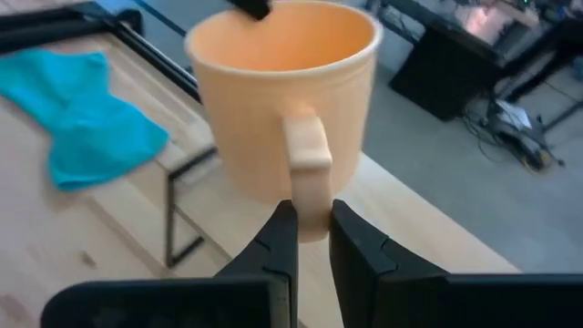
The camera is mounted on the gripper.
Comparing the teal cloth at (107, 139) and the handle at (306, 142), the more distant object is the teal cloth.
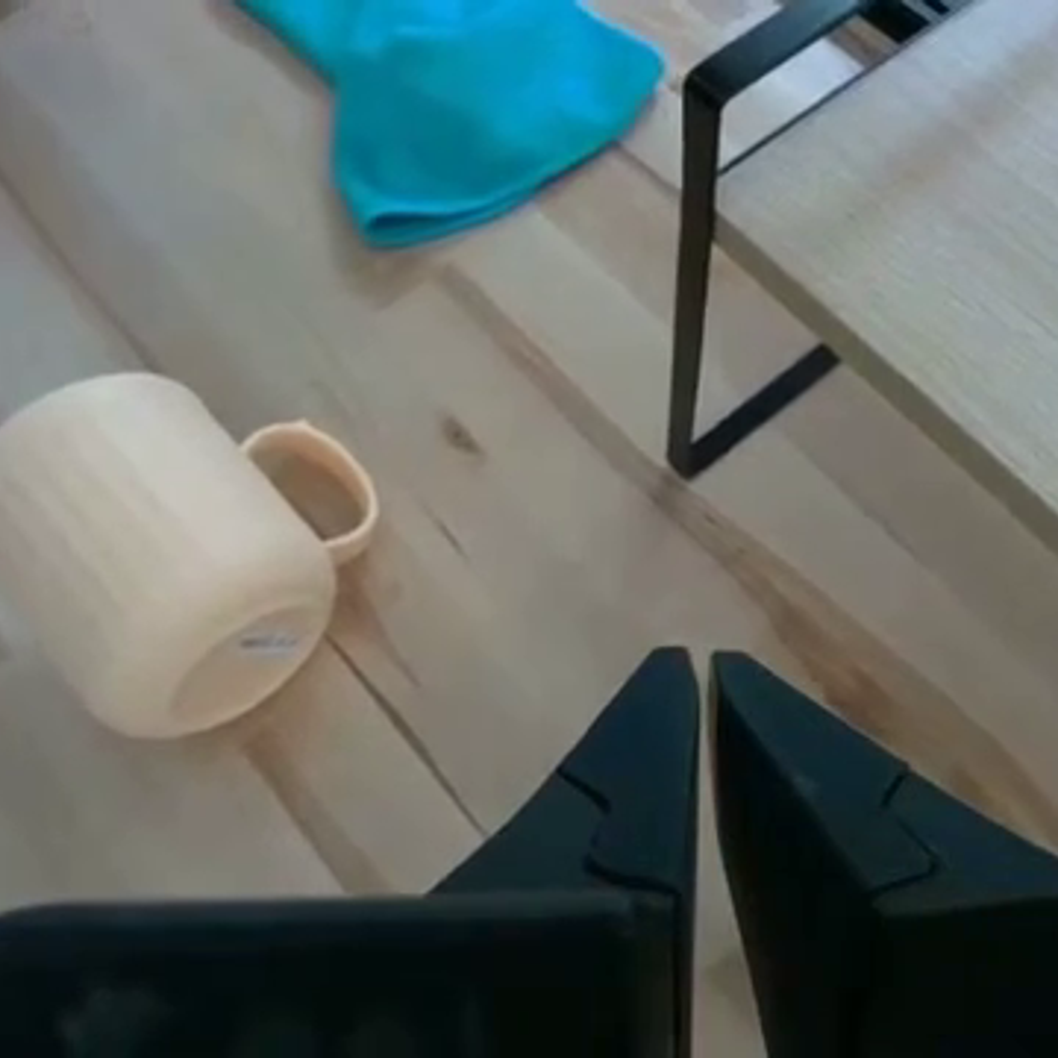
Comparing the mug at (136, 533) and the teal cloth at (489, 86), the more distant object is the teal cloth.
